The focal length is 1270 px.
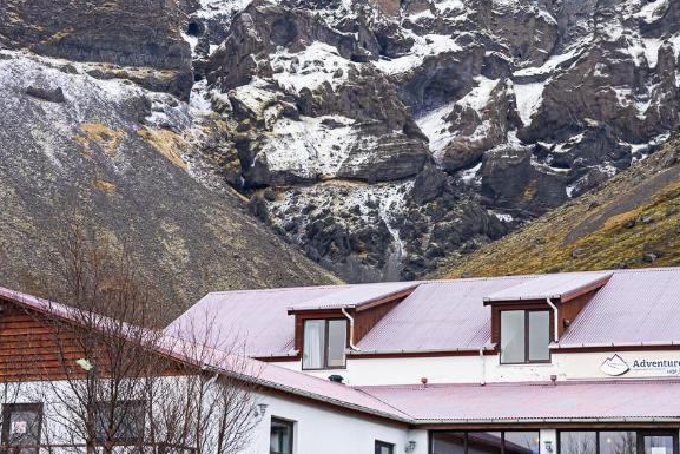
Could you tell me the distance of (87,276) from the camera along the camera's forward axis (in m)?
23.7

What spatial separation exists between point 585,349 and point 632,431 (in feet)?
18.5

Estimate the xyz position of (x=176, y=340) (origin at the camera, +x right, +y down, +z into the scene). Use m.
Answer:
(-3.20, 2.21, 24.63)

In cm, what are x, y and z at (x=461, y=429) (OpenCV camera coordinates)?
(289, 483, 3029)

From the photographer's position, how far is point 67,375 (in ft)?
72.4

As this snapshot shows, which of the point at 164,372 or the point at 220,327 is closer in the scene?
the point at 164,372

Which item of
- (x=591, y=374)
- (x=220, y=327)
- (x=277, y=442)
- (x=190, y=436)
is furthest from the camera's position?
(x=220, y=327)

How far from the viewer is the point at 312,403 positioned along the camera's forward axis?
2756 centimetres

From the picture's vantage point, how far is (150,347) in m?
22.1

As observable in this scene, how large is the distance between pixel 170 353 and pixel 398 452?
9396 millimetres

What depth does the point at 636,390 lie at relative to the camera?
30961 mm

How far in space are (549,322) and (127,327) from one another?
15.5 m

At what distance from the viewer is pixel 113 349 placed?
21398mm

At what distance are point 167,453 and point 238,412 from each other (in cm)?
213

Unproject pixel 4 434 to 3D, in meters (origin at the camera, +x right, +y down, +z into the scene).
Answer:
(-6.45, 3.99, 24.09)

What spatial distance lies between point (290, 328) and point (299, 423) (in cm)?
1203

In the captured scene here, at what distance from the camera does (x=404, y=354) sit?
118 ft

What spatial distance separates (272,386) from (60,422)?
14.1 ft

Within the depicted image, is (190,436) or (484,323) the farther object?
(484,323)

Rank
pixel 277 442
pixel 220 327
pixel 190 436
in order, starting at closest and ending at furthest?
pixel 190 436
pixel 277 442
pixel 220 327

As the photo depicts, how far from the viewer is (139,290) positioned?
25.6m

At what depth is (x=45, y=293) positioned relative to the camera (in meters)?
26.3

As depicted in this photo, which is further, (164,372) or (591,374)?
(591,374)
